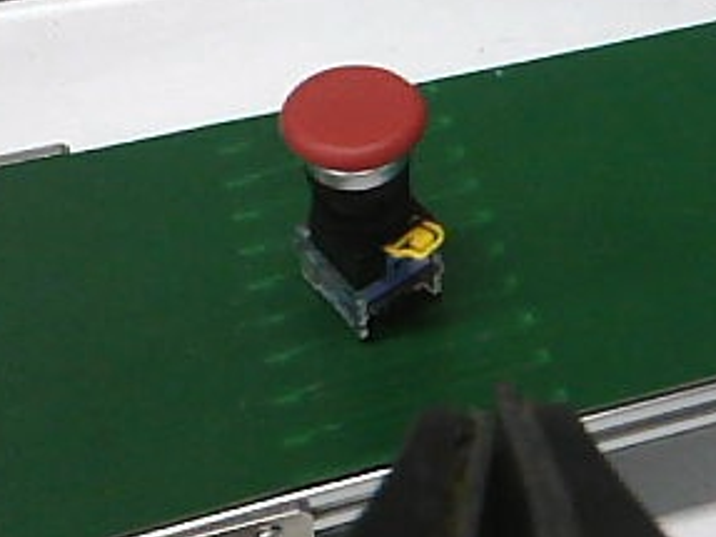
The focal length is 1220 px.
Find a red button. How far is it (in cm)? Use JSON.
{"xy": [353, 118], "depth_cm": 30.9}
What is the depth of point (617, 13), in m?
0.567
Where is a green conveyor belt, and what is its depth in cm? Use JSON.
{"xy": [76, 350], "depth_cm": 35.7}
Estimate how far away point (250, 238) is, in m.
0.386
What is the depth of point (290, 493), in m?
0.325
